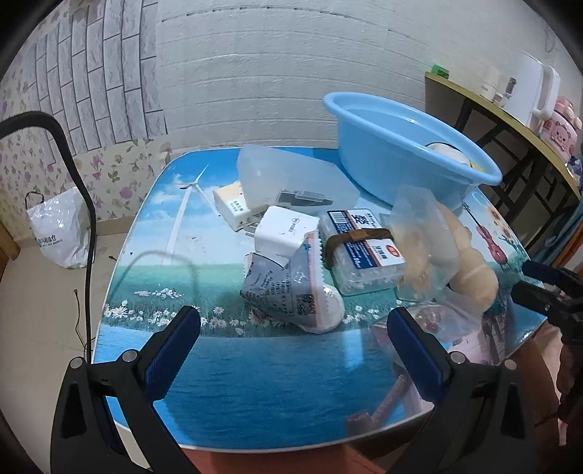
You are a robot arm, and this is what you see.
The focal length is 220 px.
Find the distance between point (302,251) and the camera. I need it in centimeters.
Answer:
I'd say 14.5 cm.
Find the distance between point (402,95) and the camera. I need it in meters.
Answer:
Its depth is about 0.601 m.
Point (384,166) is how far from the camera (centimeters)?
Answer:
Close to 20.5 cm.
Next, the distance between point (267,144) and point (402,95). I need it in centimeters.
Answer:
Approximately 53.0 cm.
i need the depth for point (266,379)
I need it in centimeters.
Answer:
12.3 cm, roughly.
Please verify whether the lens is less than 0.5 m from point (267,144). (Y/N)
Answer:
N.
